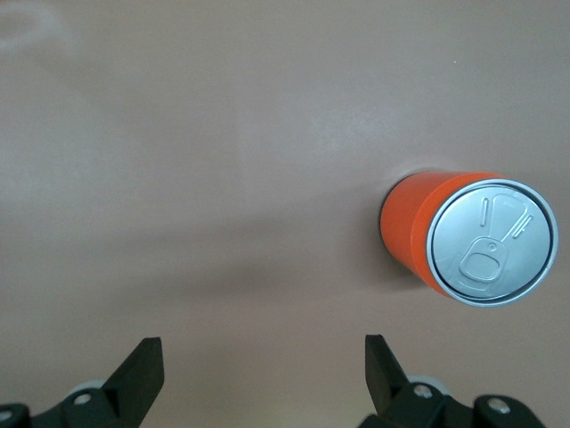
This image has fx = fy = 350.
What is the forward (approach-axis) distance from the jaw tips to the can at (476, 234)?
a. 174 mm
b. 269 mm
b. 269 mm

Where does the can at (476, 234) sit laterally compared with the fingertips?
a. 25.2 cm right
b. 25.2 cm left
a. 25.2 cm right

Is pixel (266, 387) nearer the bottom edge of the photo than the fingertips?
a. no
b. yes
b. yes

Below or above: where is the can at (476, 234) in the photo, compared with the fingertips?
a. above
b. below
a. above

